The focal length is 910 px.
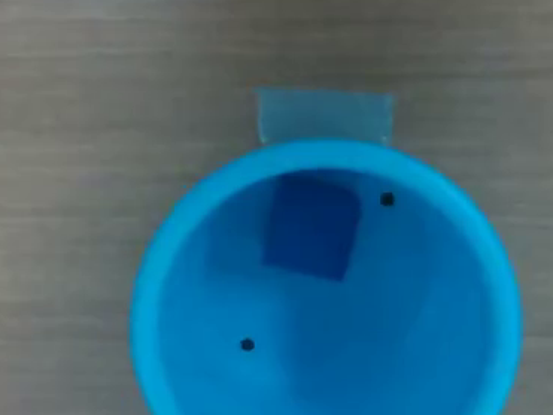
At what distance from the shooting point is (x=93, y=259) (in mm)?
305

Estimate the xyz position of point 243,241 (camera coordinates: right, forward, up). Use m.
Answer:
(-0.011, 0.298, -0.011)

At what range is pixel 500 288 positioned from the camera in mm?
229

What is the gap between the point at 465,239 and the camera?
0.754 feet

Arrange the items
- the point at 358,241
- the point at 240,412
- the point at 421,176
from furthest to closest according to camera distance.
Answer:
1. the point at 358,241
2. the point at 240,412
3. the point at 421,176

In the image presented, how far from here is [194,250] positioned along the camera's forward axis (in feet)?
0.940

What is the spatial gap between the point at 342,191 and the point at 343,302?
49mm

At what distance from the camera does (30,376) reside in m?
0.312

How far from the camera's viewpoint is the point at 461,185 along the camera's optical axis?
300 millimetres

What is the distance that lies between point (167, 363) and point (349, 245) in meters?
0.065

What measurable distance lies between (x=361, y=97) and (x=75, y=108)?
0.302ft

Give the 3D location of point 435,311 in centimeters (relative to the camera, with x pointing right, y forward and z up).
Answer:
(5.0, 28.5, -3.3)

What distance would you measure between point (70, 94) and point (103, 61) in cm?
1.5

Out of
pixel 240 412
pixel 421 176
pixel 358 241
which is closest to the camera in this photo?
pixel 421 176

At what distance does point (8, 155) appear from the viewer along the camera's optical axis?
300 millimetres

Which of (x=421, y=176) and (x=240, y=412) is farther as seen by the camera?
(x=240, y=412)

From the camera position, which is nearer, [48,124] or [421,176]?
[421,176]

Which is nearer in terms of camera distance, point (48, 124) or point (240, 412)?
point (240, 412)

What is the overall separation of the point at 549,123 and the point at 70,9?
0.516ft

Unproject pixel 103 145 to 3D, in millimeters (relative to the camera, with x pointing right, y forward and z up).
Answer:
(-56, 299, 20)

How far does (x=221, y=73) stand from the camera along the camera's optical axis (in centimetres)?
29.5

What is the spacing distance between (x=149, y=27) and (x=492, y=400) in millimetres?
155

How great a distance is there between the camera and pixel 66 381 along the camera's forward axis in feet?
1.023
